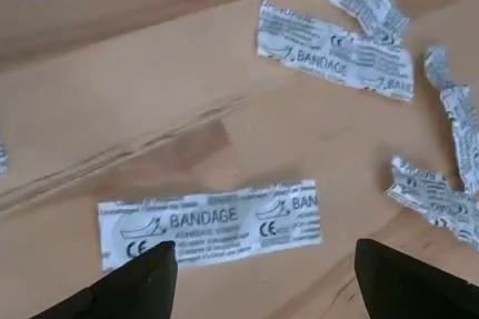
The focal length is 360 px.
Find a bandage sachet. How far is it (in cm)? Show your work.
Location: (208, 223)
Opposite edges: (100, 240), (319, 216)
Apparent size = sqrt((319 - 100)**2 + (240 - 216)**2) = 220 px
Physical size ~ 9.0 cm
Depth = focal length * physical size / apparent size = 360 * 9.0 / 220 = 14.7 cm
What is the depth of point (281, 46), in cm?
16.2
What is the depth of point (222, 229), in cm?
14.2
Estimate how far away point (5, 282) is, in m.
0.113
